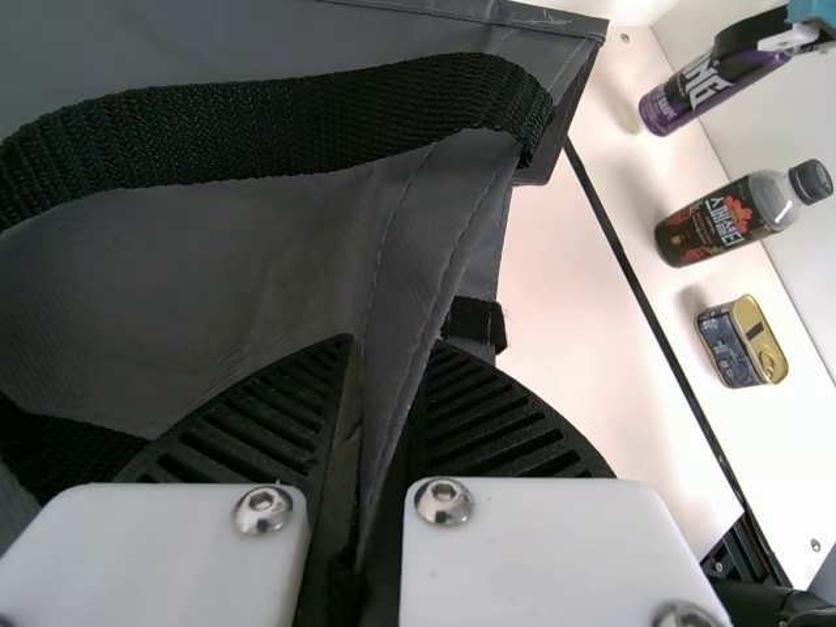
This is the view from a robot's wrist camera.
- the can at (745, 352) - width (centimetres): 7
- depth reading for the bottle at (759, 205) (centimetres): 49
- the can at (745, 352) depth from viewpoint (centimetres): 55
